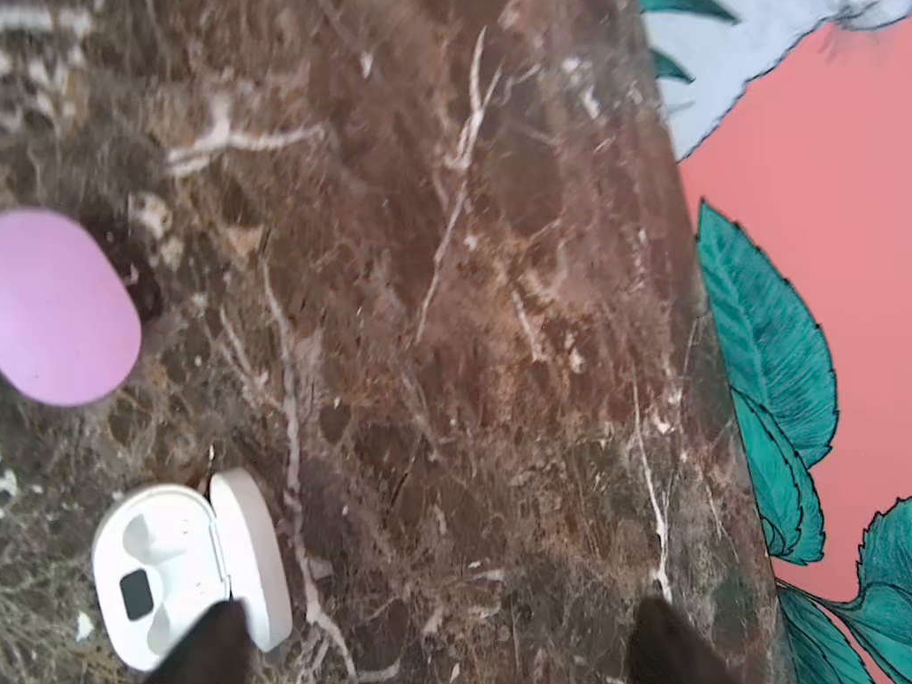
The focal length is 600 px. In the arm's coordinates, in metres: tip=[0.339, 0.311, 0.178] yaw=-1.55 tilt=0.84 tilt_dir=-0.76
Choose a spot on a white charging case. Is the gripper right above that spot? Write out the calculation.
White charging case: at (186, 550)
Going straight down, the gripper lands at: (156, 473)
Offset right in the picture ≈ 0.008 m
Offset up in the picture ≈ -0.023 m
Picture right, in the arm's axes = (cos(yaw), sin(yaw)) = (cos(-1.55), sin(-1.55)) = (0.021, -1.000)
Picture up, in the arm's axes = (-sin(yaw), cos(yaw)) = (1.000, 0.021)
Move = offset right × picture right + offset up × picture up = 0.008 × (0.021, -1.000) + (-0.023) × (1.000, 0.021) = (-0.023, -0.008) m
New position = tip + move = (0.339, 0.311) + (-0.023, -0.008) = (0.316, 0.303) m
Distance to move = √((-0.023)² + (-0.008)²) = 0.024 m
Lined up (within 0.02 m)? 0.024 ≥ 0.02, so no
